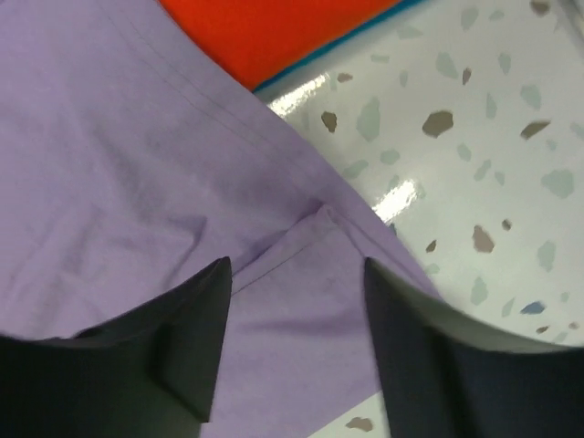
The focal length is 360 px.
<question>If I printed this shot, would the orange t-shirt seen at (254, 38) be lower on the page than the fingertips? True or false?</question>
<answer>false</answer>
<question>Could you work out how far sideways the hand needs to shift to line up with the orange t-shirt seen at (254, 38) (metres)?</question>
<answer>left 0.017 m</answer>
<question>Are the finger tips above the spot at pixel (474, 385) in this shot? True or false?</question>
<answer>true</answer>
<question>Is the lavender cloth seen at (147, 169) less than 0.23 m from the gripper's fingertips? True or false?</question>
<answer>true</answer>
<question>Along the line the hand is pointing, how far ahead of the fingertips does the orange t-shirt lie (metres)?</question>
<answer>around 0.066 m</answer>
